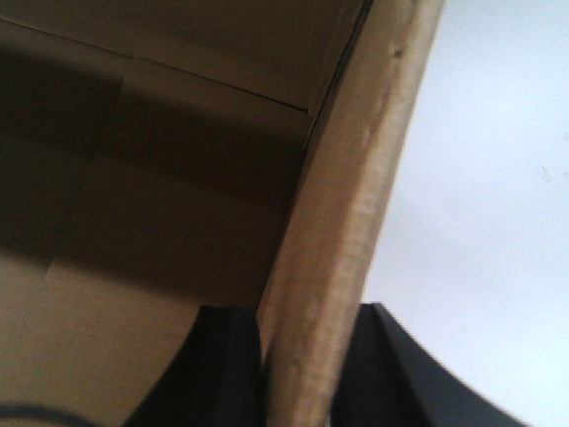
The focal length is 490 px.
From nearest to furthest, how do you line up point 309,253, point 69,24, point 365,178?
point 365,178 < point 309,253 < point 69,24

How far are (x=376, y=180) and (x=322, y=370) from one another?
3.0 centimetres

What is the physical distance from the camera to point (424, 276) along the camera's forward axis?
1.118 feet

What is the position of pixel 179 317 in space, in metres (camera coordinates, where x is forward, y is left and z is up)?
(0.296, 0.062, -0.062)

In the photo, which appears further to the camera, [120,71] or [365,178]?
[120,71]

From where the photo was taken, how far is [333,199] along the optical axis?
0.09 metres

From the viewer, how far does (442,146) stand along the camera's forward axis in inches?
14.04

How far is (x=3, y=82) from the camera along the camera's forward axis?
0.34 m

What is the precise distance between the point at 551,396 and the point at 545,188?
141mm

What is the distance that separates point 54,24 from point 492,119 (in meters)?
0.31

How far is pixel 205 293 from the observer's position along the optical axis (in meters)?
0.30

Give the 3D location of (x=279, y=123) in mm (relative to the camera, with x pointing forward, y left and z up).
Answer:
(344, 4, 63)

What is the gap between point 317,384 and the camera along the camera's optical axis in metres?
0.07

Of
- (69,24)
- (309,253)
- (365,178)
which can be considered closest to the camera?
(365,178)

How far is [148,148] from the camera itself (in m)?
0.34

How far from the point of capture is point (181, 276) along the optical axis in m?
0.31

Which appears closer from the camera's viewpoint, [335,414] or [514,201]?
[335,414]

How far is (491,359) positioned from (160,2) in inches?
12.01

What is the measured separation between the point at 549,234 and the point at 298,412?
0.33 metres

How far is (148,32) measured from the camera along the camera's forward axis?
312 millimetres

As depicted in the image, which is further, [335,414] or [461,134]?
[461,134]

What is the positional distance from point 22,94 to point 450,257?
0.31m

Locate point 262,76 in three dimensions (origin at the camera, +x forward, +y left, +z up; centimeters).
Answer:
(31.9, 1.4, 8.9)
